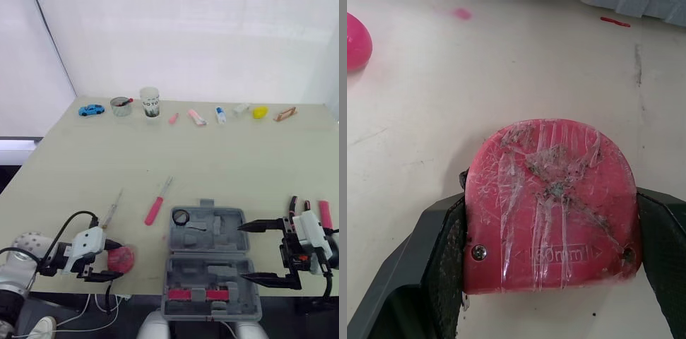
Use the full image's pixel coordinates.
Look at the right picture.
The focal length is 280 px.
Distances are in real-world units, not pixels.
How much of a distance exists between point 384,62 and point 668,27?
0.142 metres

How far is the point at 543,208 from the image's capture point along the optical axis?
8.7 cm

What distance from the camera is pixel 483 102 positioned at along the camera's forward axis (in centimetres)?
11.8

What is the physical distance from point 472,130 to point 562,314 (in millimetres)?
74

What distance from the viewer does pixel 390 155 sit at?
0.109 meters

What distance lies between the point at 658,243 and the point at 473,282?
2.15 inches

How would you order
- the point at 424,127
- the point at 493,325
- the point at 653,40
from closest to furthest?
the point at 493,325 < the point at 424,127 < the point at 653,40

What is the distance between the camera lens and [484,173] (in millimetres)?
92

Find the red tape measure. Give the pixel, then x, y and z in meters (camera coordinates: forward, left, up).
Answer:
[551,205], at (0.087, -0.011, -0.011)

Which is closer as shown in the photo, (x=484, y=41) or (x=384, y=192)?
(x=384, y=192)

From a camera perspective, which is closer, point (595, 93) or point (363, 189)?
point (363, 189)

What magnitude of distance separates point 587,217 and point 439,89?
0.081 metres

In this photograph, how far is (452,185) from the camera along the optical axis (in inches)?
4.09

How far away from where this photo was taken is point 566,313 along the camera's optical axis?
0.086 m

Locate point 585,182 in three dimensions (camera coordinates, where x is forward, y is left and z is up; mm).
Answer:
(90, -23, -4)

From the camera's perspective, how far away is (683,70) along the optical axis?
13.5 cm

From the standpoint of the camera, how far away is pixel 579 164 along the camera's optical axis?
0.301ft

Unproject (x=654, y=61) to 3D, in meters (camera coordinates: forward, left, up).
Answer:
(0.136, -0.069, 0.054)
